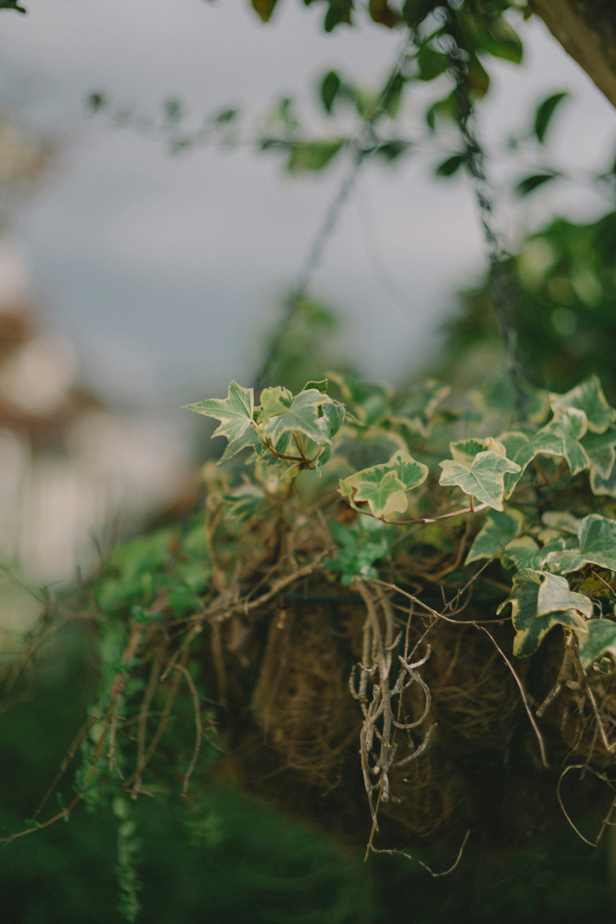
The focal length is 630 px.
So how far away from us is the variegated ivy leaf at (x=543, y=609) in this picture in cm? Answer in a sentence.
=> The distance from the camera to the variegated ivy leaf at (x=543, y=609) is 29.9 cm.
